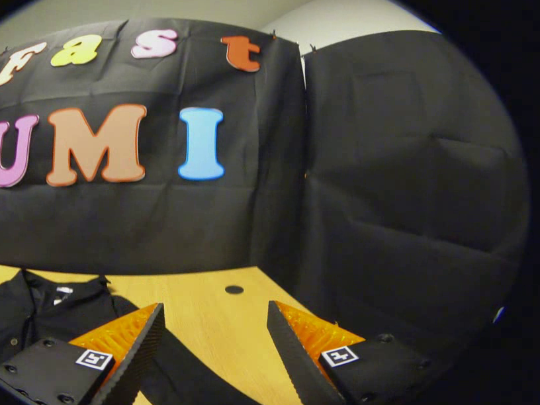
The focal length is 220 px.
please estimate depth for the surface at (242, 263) 0.821 m
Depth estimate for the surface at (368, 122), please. 0.814 m
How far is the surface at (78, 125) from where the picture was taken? 0.491 m
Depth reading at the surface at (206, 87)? 0.737 m
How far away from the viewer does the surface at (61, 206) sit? 0.475 m
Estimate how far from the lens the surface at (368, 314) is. 0.704 m
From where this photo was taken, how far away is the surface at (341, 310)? 0.791 m
